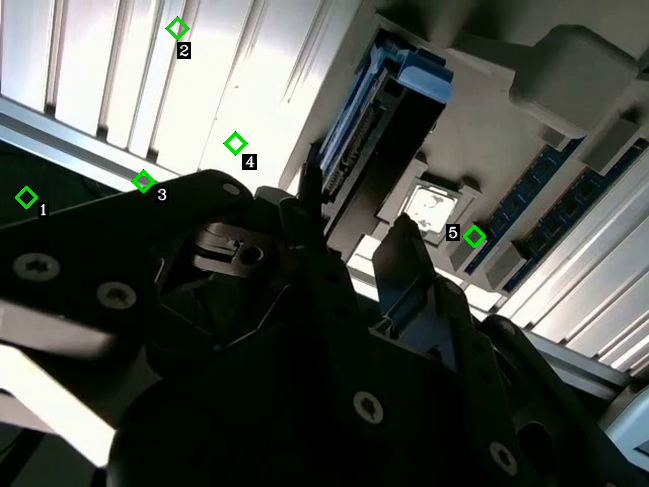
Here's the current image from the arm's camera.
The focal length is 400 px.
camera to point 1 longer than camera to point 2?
Yes.
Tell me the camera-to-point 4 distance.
30.0 cm.
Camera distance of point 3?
32.1 cm.
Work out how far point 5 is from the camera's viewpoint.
30.3 cm.
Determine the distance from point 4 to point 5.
19.3 cm.
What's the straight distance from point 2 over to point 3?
11.9 cm.
